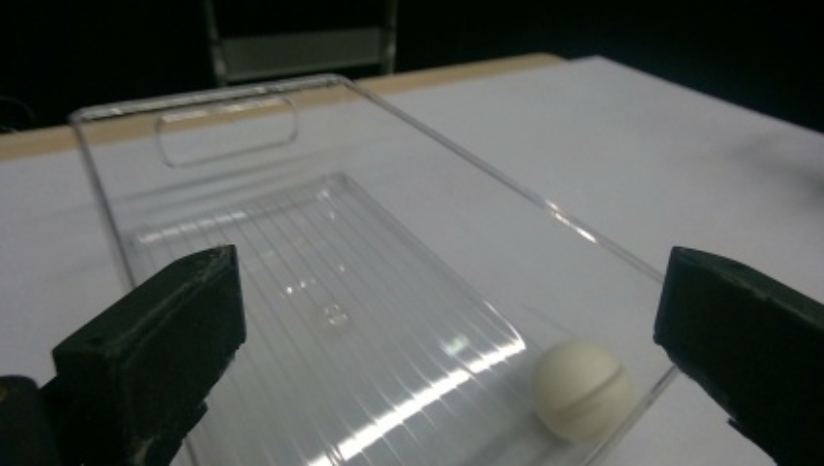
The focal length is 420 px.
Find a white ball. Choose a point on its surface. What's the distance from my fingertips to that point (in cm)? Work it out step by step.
Where the fingertips would meet: pixel (448, 261), depth ≈ 11.4 cm
White ball: pixel (582, 383), depth ≈ 16.4 cm
Forward = object depth - fingertip depth = 16.4 - 11.4 = 5.0 cm
Right of the fingertips ≈ 5.7 cm
Down from the fingertips ≈ 5.1 cm
Straight-line distance = √(forward² + right² + down²) = √(5.0² + 5.7² + 5.1²) = 9.1 cm
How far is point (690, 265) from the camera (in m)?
0.081
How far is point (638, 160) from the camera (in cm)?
42.0
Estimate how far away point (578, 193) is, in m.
0.359
